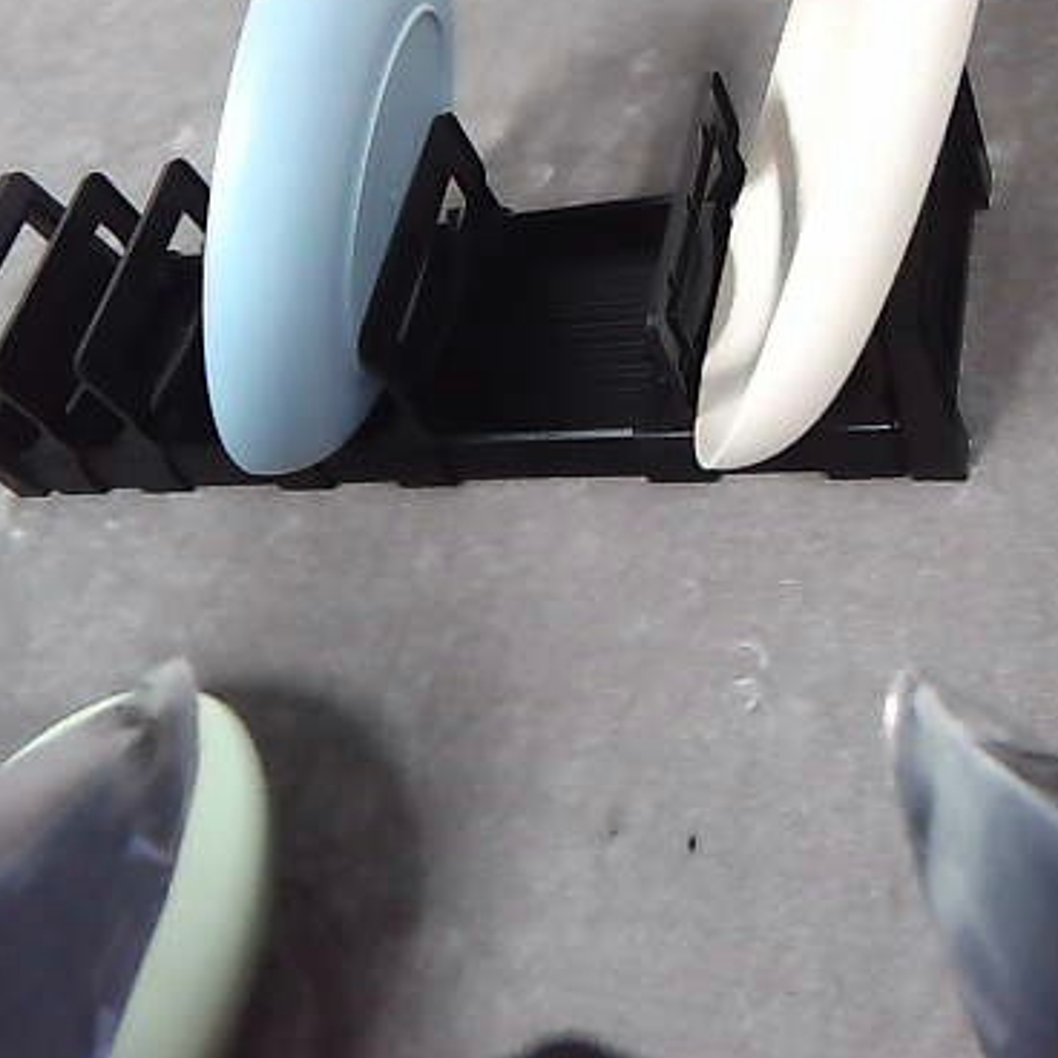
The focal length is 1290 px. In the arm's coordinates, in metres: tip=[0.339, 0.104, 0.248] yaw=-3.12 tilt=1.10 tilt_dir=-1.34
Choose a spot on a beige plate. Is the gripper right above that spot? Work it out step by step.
Beige plate: at (840, 119)
Spot straight below the gripper: below the image
Error right in the image ≈ 0.039 m
Error up in the image ≈ 0.157 m
Image right, in the arm's axes = (cos(yaw), sin(yaw)) = (cos(-3.12), sin(-3.12)) = (-1.000, -0.022)
Image up, in the arm's axes = (-sin(yaw), cos(yaw)) = (0.022, -1.000)
Move = error right * image right + error up * image up = 0.039 * (-1.000, -0.022) + 0.157 * (0.022, -1.000) = (-0.036, -0.158) m
New position = tip + move = (0.339, 0.104) + (-0.036, -0.158) = (0.303, -0.054) m
Length of the move = sqrt((-0.036)^2 + (-0.158)^2) = 0.162 m
Lined up (within 0.02 m)? 0.162 >= 0.02, so no
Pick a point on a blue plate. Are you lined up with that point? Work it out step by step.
Blue plate: at (329, 159)
Spot straight below the gripper: below the image
Error right in the image ≈ -0.088 m
Error up in the image ≈ 0.210 m
Image right, in the arm's axes = (cos(yaw), sin(yaw)) = (cos(-3.12), sin(-3.12)) = (-1.000, -0.022)
Image up, in the arm's axes = (-sin(yaw), cos(yaw)) = (0.022, -1.000)
Move = error right * image right + error up * image up = -0.088 * (-1.000, -0.022) + 0.210 * (0.022, -1.000) = (0.093, -0.208) m
New position = tip + move = (0.339, 0.104) + (0.093, -0.208) = (0.432, -0.104) m
Length of the move = sqrt(0.093^2 + (-0.208)^2) = 0.228 m
Lined up (within 0.02 m)? 0.228 >= 0.02, so no
